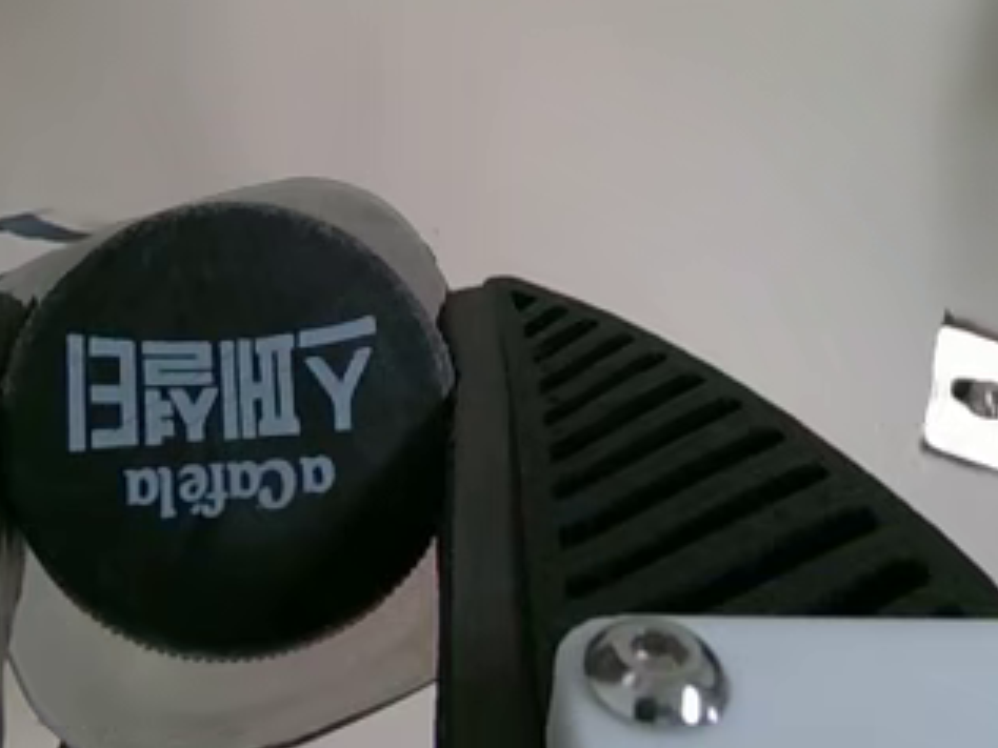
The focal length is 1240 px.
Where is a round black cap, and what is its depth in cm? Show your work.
Location: (225, 392)
Edges: (208, 655), (240, 202)
Span in the image = sqrt((240 - 208)**2 + (655 - 202)**2) = 454 px
True span ~ 3.9 cm
Depth = focal length * true span / span in the image = 1240 * 3.9 / 454 = 10.7 cm
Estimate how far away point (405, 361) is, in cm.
10.8
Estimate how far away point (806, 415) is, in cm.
32.1
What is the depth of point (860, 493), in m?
0.09
